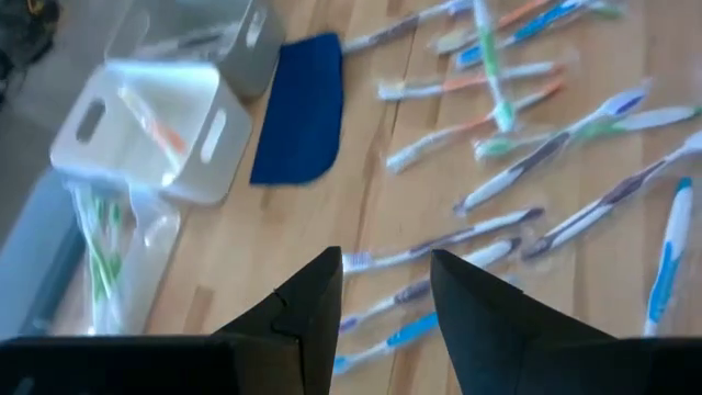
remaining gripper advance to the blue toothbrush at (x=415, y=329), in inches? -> 5.9 in
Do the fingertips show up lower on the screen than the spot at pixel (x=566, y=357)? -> no
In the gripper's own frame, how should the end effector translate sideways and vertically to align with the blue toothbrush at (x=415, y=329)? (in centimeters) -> right 4.1 cm, down 15.1 cm
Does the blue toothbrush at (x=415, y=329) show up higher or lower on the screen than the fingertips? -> lower
